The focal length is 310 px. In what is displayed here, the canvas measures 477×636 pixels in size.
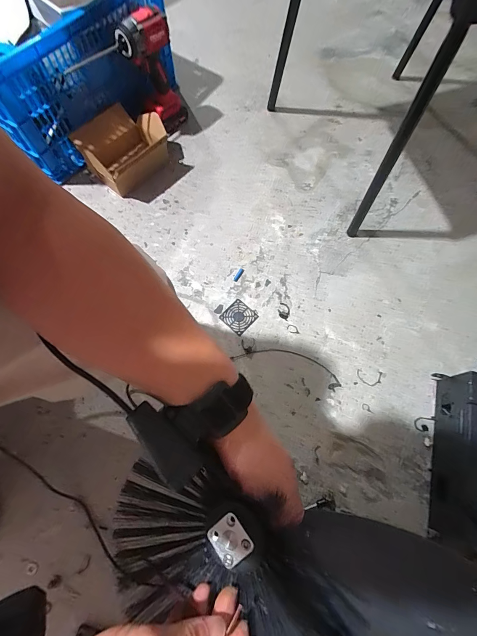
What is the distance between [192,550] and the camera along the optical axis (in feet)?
1.007

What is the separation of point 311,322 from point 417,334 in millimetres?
223

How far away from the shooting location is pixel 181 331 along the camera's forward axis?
24.3cm

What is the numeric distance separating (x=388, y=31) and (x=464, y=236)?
0.858 metres

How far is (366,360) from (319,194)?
0.425 m

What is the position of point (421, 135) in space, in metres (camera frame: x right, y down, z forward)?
(0.516, -0.515, 0.886)

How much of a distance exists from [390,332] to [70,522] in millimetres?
685

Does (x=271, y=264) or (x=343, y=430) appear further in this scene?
(x=271, y=264)

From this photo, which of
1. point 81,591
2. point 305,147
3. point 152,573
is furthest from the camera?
point 305,147

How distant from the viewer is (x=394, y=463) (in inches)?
22.10

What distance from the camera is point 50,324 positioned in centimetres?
23.0

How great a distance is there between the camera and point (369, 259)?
0.712 m

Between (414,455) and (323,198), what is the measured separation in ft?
1.945

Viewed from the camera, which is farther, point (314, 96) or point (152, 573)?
point (314, 96)

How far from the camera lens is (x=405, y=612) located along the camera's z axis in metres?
0.323

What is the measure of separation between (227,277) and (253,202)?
21.6 cm

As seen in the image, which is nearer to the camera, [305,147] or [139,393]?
[139,393]

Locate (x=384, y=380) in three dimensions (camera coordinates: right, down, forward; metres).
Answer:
(0.284, 0.121, 0.610)

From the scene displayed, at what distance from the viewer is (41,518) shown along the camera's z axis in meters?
0.527

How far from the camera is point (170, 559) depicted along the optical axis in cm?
30.2

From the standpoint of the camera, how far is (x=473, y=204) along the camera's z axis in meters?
0.793

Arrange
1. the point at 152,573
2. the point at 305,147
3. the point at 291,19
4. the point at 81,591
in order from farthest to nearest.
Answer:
the point at 305,147
the point at 291,19
the point at 81,591
the point at 152,573

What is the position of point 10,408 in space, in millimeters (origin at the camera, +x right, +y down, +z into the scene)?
(-430, 170, 592)
